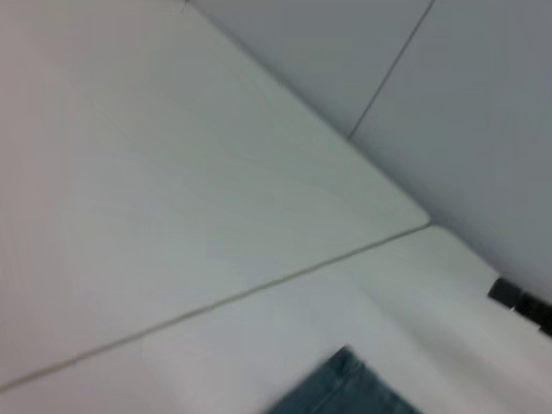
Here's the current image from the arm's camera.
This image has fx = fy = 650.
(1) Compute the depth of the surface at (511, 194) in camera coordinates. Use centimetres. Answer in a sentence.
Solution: Looking through the camera, the surface at (511, 194) is about 85.2 centimetres away.
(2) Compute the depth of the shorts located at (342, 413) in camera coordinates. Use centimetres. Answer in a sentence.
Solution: Looking through the camera, the shorts located at (342, 413) is about 51.5 centimetres away.
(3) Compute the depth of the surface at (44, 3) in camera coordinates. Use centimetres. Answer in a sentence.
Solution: Looking through the camera, the surface at (44, 3) is about 83.5 centimetres away.
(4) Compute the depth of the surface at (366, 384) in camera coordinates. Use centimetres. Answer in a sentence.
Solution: Looking through the camera, the surface at (366, 384) is about 55.3 centimetres away.
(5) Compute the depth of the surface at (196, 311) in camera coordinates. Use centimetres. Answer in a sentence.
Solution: Looking through the camera, the surface at (196, 311) is about 53.2 centimetres away.
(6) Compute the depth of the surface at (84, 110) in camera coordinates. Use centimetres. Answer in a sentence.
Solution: Looking through the camera, the surface at (84, 110) is about 68.5 centimetres away.
